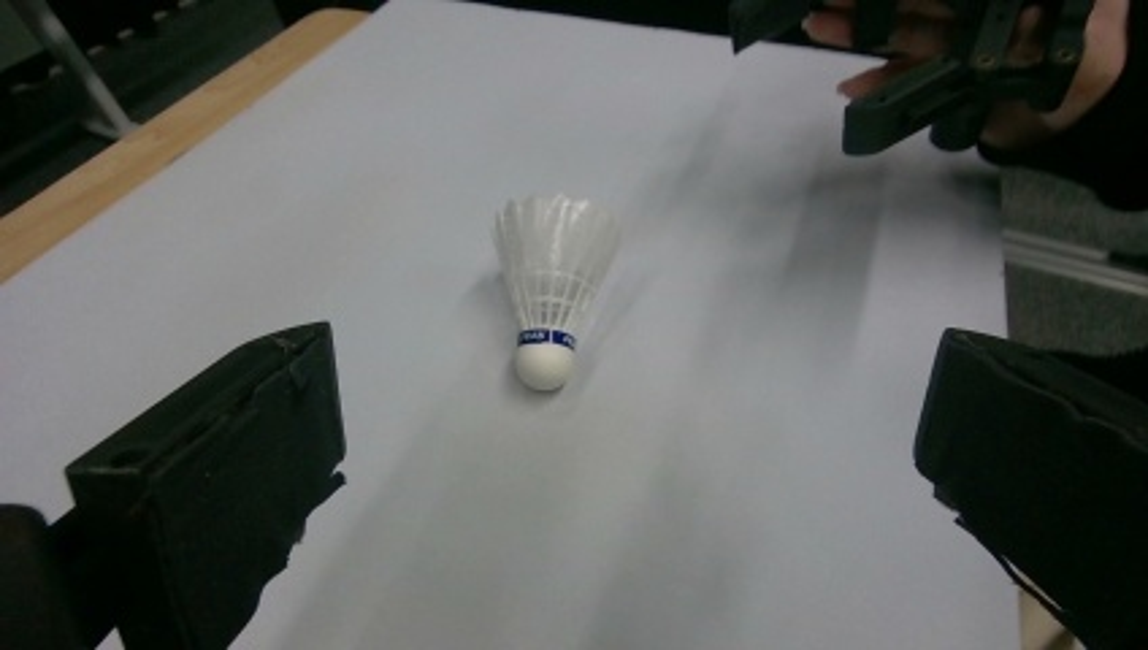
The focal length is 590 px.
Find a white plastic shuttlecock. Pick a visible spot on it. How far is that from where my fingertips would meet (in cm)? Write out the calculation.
Where the fingertips would meet: pixel (627, 359), depth ≈ 11.2 cm
White plastic shuttlecock: pixel (556, 236), depth ≈ 25.4 cm
Forward = object depth - fingertip depth = 25.4 - 11.2 = 14.2 cm
Right of the fingertips ≈ -1.7 cm
Down from the fingertips ≈ -4.4 cm
Straight-line distance = √(forward² + right² + down²) = √(14.2² + (-1.7)² + (-4.4)²) = 15.0 cm
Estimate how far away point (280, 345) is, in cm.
8.2
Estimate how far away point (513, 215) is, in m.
0.260
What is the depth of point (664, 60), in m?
0.445
